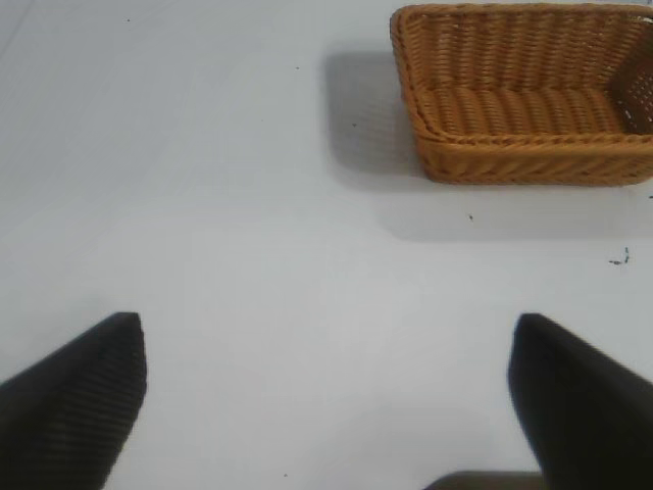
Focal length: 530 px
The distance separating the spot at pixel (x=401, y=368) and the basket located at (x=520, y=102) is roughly 29.2 centimetres.
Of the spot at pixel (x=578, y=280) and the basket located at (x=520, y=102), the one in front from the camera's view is the spot at pixel (x=578, y=280).
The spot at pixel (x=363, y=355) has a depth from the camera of 34.8 centimetres.
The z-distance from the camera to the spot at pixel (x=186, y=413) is 31.9 centimetres.
